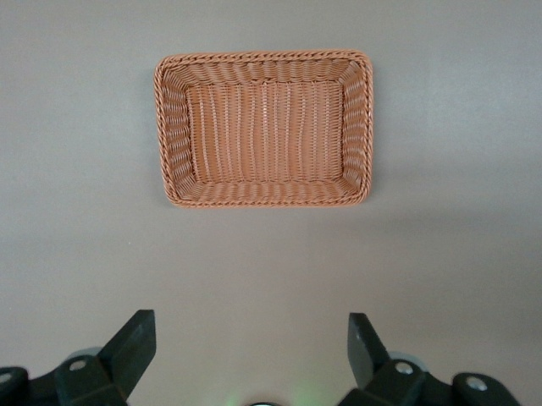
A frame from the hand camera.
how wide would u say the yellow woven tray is Roughly 9.6 inches.
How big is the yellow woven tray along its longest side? 13.6 inches end to end.
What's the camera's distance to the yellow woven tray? Maybe 23.1 inches.
